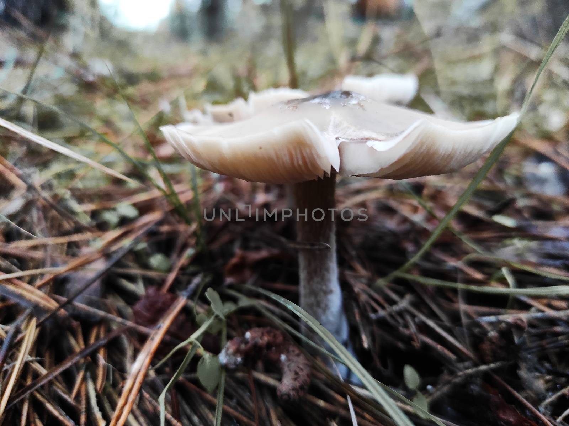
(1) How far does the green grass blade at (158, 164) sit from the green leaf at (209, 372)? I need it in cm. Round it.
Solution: 6cm
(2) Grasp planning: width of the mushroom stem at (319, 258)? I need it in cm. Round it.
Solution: 1cm
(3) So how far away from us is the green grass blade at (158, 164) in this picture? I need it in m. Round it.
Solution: 0.10m
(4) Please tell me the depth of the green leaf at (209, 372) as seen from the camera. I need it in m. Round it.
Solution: 0.08m
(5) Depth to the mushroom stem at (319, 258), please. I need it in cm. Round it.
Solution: 10cm
